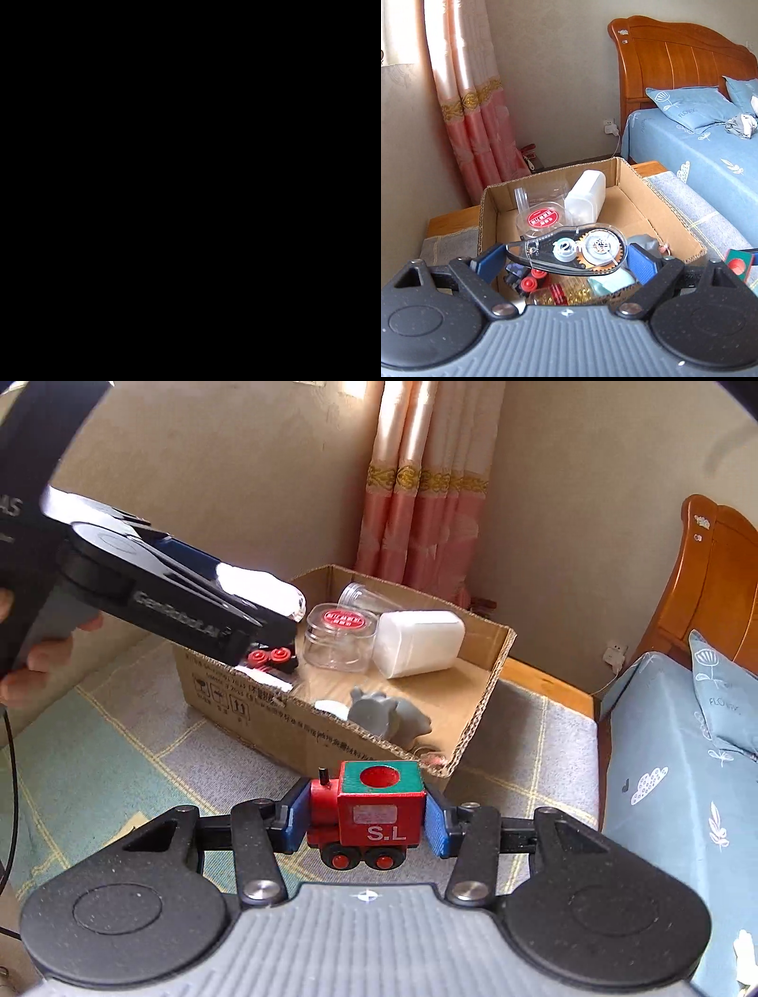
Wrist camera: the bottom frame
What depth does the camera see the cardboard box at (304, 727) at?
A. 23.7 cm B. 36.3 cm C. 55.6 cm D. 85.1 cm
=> A.
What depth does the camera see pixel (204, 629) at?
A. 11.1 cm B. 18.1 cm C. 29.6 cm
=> A.
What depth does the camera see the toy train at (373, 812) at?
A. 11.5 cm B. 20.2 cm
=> A.
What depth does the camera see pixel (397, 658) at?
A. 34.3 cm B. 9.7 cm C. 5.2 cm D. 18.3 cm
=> A.
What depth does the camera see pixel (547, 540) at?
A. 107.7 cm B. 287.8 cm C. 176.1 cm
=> A.
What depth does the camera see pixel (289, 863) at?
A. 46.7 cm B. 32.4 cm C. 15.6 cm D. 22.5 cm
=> D.
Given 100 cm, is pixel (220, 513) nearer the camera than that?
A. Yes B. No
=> A.
